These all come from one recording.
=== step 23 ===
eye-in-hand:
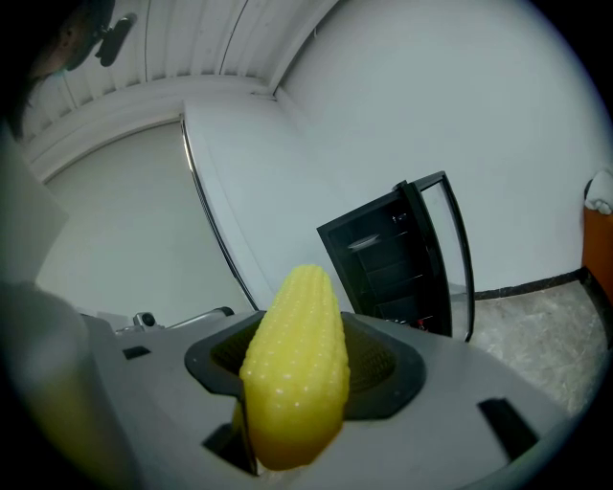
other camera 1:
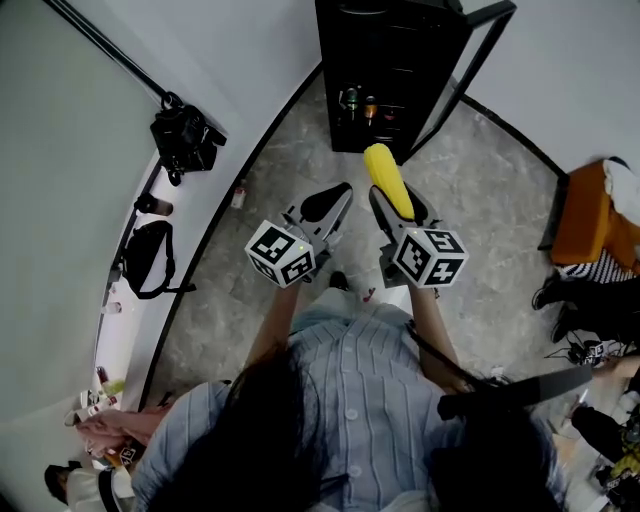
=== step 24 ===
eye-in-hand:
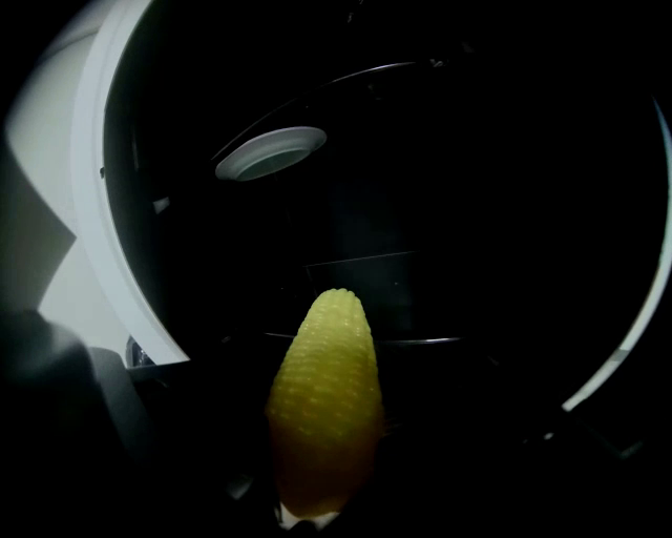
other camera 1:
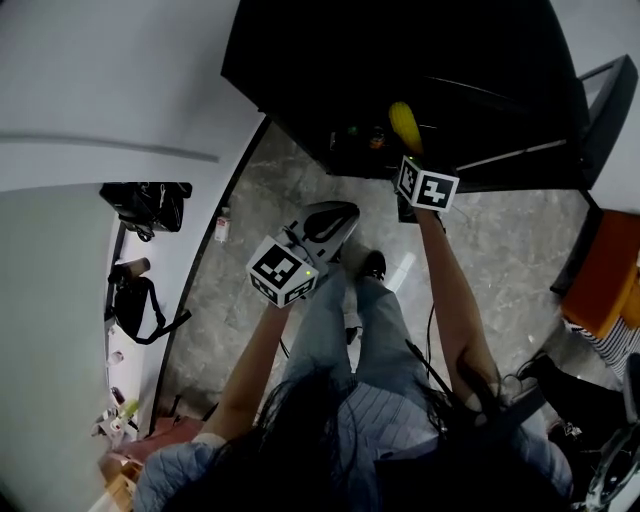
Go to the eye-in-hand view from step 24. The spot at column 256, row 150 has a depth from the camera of 15.9 centimeters.
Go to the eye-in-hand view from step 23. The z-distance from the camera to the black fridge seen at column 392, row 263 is 77.8 centimeters.
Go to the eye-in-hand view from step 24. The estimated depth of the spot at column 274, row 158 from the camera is 18.4 centimeters.
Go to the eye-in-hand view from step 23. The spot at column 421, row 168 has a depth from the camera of 76.7 centimeters.
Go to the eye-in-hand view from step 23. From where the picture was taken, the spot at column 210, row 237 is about 93.2 centimeters away.
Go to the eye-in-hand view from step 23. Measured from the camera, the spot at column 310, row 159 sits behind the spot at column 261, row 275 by 44.3 centimeters.
